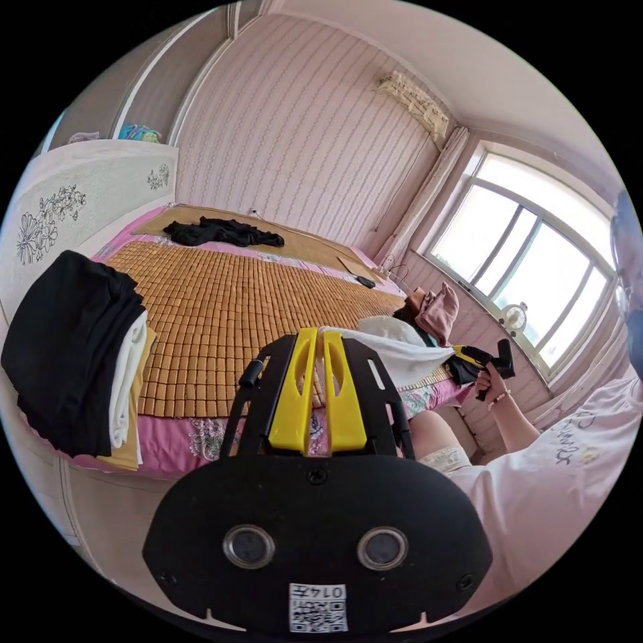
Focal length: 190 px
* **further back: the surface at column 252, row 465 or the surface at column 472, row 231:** The surface at column 472, row 231.
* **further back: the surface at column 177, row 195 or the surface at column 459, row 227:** The surface at column 459, row 227.
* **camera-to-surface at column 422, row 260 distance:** 202 cm.
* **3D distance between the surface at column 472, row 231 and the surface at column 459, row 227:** 19 cm.
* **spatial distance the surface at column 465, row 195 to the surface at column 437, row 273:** 114 cm.
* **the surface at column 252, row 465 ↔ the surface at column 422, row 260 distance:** 247 cm.
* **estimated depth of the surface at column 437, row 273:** 186 cm.
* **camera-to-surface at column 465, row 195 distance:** 156 cm.
